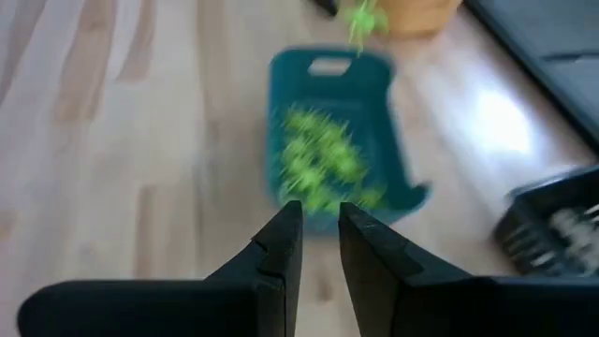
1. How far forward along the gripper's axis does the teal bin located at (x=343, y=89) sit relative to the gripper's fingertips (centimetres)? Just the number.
19.6
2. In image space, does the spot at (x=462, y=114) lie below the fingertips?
no
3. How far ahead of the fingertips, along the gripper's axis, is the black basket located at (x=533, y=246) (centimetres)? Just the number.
6.6
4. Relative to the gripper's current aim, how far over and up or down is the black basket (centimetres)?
right by 13.9 / down by 5.8
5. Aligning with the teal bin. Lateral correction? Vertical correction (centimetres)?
right by 3.2 / up by 2.5
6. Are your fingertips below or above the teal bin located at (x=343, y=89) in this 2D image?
below
